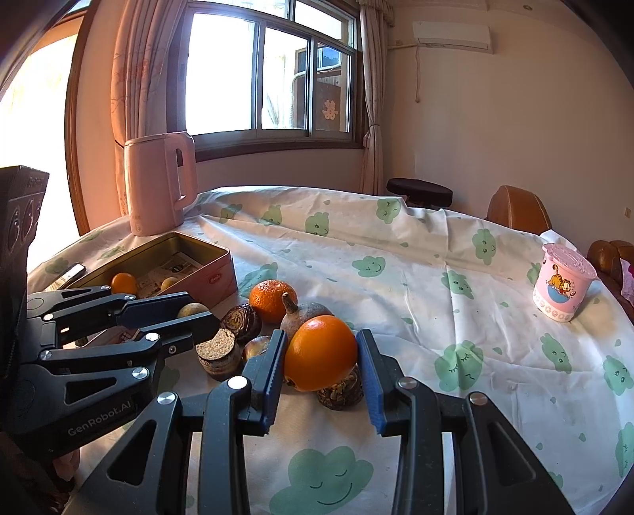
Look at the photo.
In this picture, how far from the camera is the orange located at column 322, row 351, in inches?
4.0
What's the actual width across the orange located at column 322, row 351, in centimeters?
3.8
